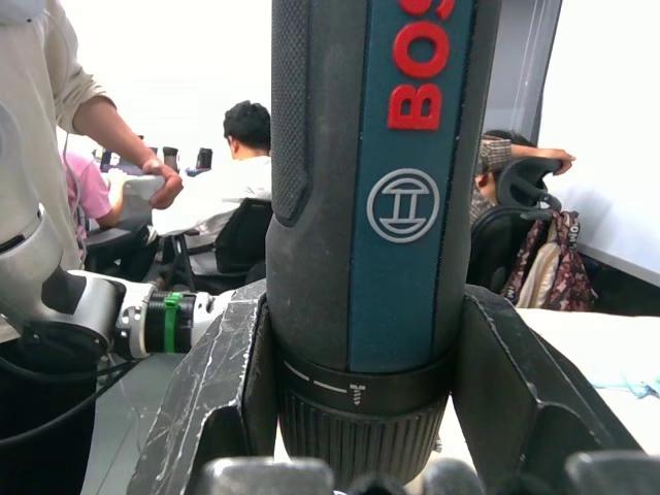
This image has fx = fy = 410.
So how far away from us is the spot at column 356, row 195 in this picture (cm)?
Roughly 6.2 centimetres.
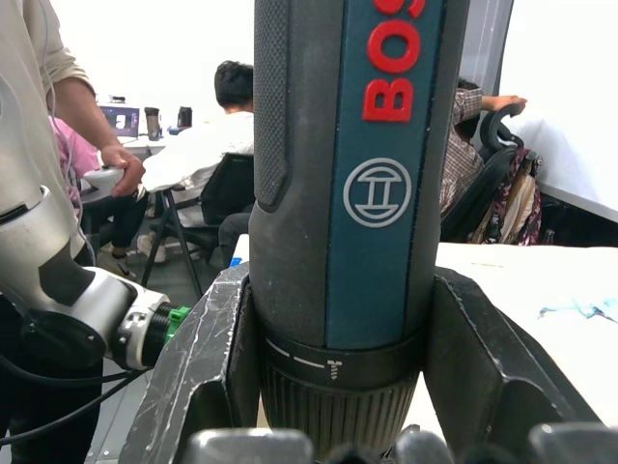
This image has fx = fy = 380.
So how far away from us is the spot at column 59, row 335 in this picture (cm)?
Roughly 29.4 centimetres.
